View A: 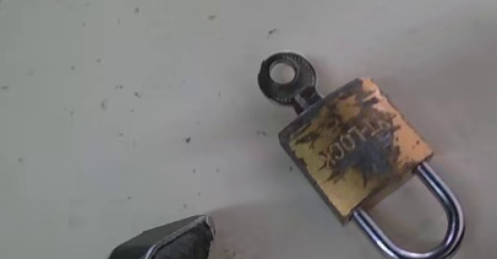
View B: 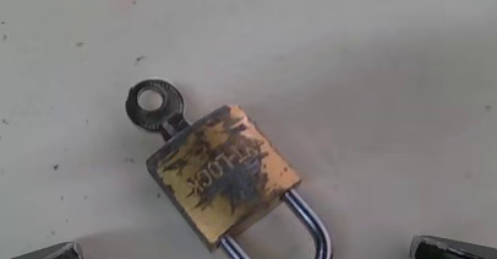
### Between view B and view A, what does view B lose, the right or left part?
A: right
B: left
B: left

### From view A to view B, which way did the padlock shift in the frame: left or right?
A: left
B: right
A: left

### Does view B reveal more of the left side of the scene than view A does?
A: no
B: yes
A: no

